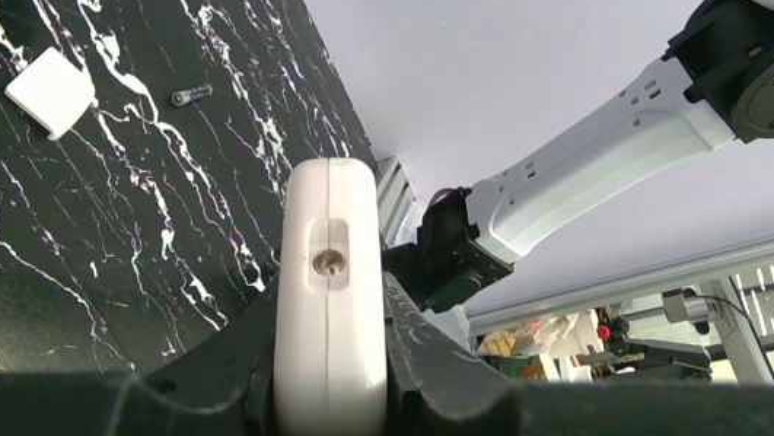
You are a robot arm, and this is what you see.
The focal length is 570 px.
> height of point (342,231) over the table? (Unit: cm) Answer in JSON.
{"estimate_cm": 20.1}
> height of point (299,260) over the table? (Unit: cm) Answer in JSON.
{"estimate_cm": 19.5}
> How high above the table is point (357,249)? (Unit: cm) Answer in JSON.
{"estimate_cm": 20.3}
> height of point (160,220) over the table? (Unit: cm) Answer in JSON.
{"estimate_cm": 0.0}
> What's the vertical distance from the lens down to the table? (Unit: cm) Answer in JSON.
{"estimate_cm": 23.9}
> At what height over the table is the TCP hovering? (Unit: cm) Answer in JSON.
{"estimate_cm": 17.3}
